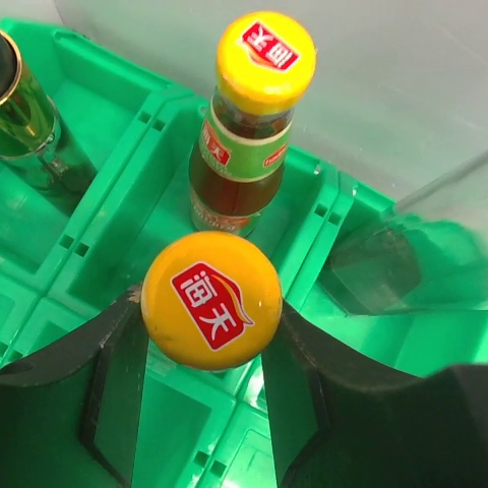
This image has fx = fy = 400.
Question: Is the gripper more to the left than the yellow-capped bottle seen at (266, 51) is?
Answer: yep

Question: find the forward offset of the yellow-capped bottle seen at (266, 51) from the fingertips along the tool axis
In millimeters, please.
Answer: around 48 mm

